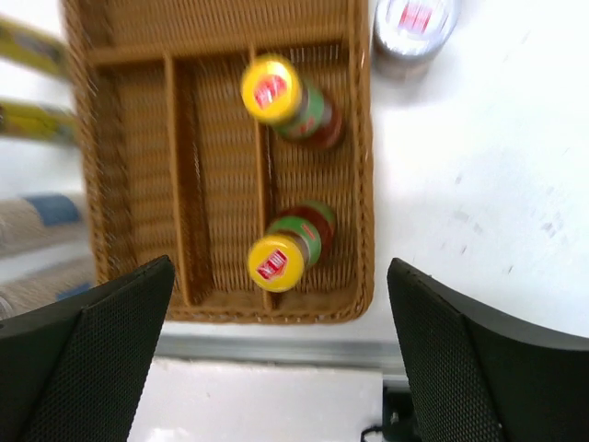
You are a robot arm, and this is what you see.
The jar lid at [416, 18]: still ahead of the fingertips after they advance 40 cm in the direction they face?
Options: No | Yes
No
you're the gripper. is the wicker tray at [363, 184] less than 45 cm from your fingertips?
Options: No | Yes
Yes
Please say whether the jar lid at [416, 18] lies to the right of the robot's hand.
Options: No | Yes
Yes
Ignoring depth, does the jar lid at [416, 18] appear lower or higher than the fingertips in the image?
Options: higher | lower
higher
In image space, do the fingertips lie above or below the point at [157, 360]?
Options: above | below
above
